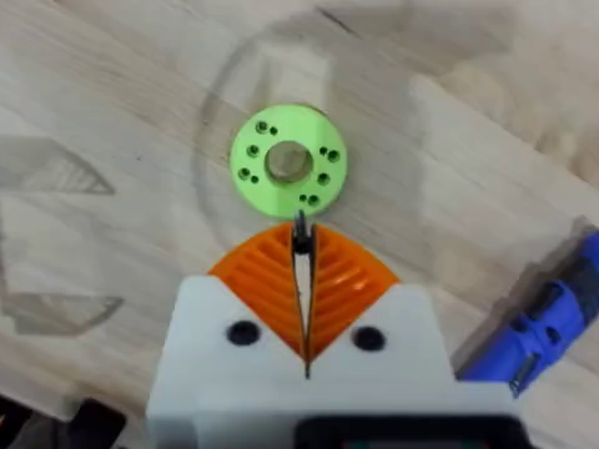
Can you tell how far the surface at (509,31) is from the camera? Roughly is fine.
334mm
is the surface at (129,252) further away than 170mm from cam
Yes or no?
Yes
Which one is closer up, the surface at (167,197) or the surface at (11,402)?
The surface at (167,197)
Compare the depth of the surface at (388,142) and the surface at (550,432); which is closer to the camera?
The surface at (388,142)
